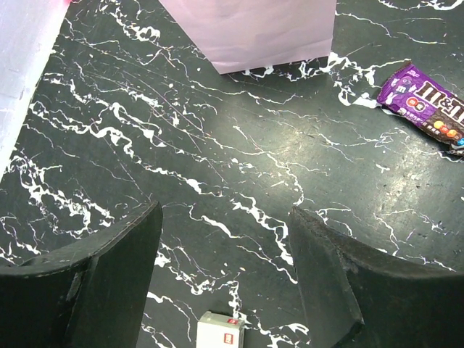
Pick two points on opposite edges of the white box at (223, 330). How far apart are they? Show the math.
Real span ≈ 6.0 cm
Opposite edges: (196, 329), (243, 331)
Span in pixels = √((243 − 196)² + (331 − 329)²) = 47 px
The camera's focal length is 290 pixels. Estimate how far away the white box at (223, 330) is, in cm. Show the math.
Distance = focal length × real span / span in pixels = 290 × 6.0 / 47 = 37.0 cm
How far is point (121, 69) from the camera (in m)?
0.46
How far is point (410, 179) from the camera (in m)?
0.33
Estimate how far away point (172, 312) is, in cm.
40.9
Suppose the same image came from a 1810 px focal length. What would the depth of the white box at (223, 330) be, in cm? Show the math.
Distance = focal length × real span / span in pixels = 1810 × 6.0 / 47 = 231.1 cm
